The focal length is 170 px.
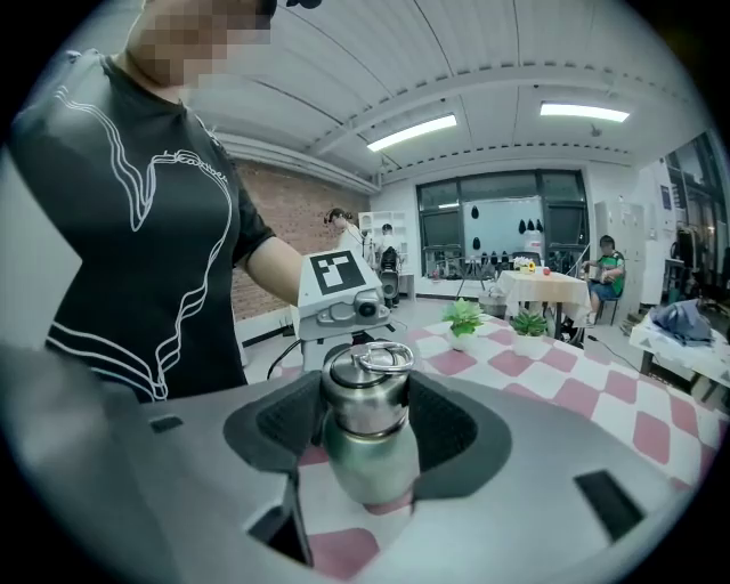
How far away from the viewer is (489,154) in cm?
217.8

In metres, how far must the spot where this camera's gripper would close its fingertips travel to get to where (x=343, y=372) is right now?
0.02

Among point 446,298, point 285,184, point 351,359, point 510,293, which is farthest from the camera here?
point 446,298

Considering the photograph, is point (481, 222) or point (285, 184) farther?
point (481, 222)

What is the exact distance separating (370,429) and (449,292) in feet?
11.36

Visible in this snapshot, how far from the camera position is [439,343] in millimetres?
347

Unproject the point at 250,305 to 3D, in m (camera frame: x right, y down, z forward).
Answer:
(-1.488, 0.216, 2.017)

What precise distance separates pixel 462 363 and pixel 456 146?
3.57m

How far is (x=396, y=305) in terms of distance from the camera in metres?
3.01

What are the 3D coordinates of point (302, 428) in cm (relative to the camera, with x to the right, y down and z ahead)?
(-3.1, 7.1, 7.1)

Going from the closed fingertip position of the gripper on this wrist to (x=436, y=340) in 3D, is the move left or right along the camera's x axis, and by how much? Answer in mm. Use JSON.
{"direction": "right", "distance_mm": 171}

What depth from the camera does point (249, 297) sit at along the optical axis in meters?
2.00

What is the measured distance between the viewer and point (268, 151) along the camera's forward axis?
1661 millimetres

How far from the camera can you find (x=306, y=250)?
2669 millimetres

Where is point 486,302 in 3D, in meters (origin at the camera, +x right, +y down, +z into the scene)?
(1.636, 0.189, 2.013)

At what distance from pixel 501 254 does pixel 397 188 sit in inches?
102.18

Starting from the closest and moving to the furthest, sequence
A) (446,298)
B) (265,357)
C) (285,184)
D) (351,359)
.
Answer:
(351,359), (265,357), (285,184), (446,298)

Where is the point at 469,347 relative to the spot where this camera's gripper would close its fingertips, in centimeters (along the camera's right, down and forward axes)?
(21.6, 6.3, 19.4)

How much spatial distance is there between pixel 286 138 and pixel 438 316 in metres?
3.49

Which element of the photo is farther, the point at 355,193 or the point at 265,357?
the point at 355,193

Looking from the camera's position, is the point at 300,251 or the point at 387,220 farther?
the point at 387,220

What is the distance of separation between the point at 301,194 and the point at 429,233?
2.67m

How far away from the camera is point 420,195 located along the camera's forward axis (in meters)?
3.48

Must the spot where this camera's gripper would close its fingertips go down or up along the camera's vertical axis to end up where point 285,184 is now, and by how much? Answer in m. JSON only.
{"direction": "up", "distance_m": 1.639}

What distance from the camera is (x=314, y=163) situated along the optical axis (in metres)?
2.21

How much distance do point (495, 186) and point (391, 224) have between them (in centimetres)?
223.9

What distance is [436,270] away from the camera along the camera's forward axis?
346.5 centimetres
